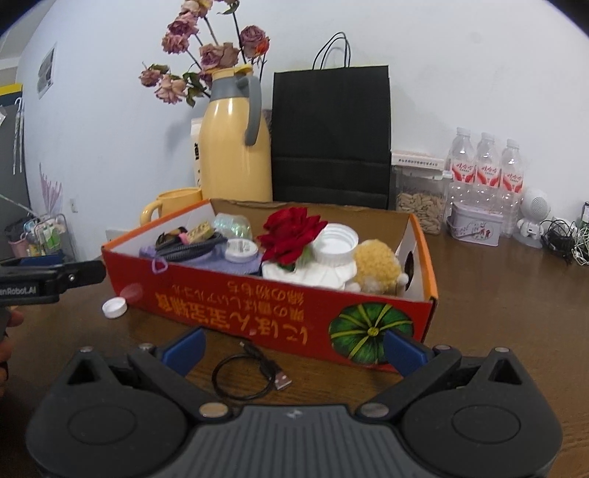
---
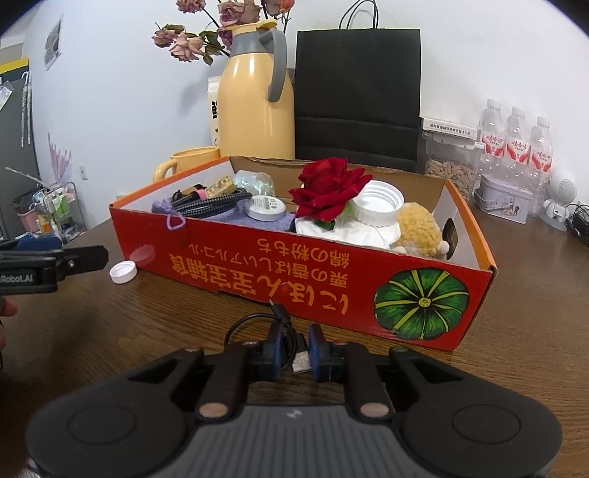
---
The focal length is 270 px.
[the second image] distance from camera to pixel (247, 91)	37.3 centimetres
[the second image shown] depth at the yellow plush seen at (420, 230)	22.4 centimetres
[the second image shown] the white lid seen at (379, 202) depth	19.3 centimetres
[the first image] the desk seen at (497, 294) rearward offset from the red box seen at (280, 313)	9.0 centimetres
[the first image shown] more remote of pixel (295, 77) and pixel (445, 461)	Pixel (295, 77)
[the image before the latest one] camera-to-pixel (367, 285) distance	26.1 centimetres
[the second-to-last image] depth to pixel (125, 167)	90.3 centimetres
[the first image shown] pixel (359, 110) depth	45.8 centimetres
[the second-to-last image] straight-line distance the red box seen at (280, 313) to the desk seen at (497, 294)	29.1 centimetres
